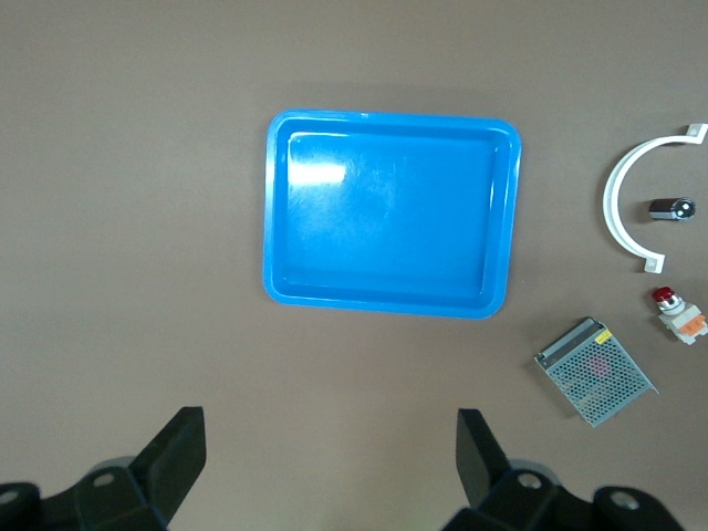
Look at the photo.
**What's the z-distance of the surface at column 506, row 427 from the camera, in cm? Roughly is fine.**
About 64 centimetres from the camera.

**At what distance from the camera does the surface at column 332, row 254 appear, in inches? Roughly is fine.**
About 24 inches from the camera.

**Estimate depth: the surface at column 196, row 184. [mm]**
Close to 616 millimetres.

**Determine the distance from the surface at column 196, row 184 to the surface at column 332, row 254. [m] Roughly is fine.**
0.22 metres

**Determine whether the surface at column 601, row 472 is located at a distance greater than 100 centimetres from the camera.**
No.

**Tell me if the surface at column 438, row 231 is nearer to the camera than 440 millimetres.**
No.

